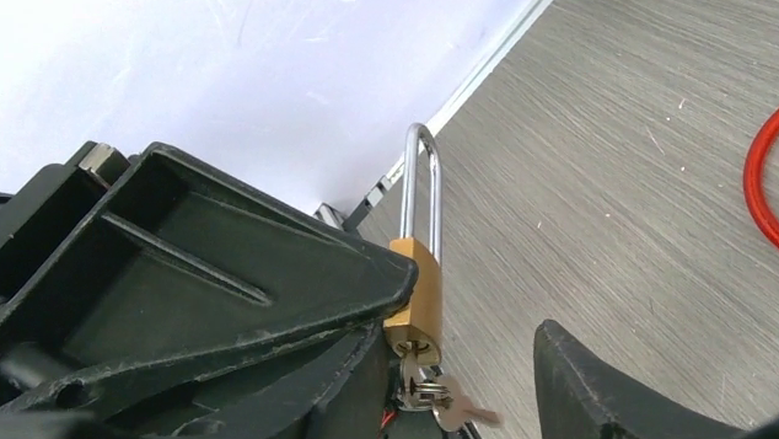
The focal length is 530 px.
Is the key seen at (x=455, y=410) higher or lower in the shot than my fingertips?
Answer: In the shot, the key seen at (x=455, y=410) appears lower than the fingertips.
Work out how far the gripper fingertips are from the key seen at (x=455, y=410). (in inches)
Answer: The distance separating the key seen at (x=455, y=410) from the fingertips is 1 inch.
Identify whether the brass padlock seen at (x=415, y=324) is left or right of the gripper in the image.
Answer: From the hand's current position, the brass padlock seen at (x=415, y=324) is to the left.
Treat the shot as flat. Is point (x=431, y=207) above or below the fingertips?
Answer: In the shot, point (x=431, y=207) is above the fingertips.
